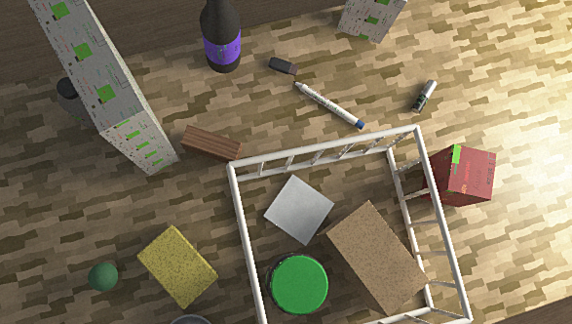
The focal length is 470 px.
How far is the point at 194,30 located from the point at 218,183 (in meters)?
0.946

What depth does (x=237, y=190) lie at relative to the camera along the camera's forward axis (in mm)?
651

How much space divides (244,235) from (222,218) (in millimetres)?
157

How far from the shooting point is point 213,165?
0.804 m

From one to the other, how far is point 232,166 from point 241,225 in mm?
84

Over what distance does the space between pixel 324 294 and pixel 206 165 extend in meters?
0.301

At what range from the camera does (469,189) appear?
0.717 meters

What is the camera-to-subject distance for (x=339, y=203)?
31.92 inches

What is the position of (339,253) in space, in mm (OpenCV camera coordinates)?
(81, 137, 703)

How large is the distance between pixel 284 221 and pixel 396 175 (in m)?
0.212

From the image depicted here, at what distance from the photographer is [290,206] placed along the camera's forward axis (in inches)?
31.19

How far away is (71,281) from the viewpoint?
2.455 feet

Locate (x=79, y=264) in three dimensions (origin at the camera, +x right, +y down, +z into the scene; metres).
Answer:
(-0.332, 0.165, 0.754)

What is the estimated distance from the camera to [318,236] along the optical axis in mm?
779

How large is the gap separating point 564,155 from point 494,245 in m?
0.222

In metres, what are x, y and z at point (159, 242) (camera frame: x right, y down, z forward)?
(-0.200, 0.127, 0.740)

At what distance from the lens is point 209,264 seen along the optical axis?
0.769 m

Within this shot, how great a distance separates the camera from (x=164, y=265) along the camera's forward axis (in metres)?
0.734
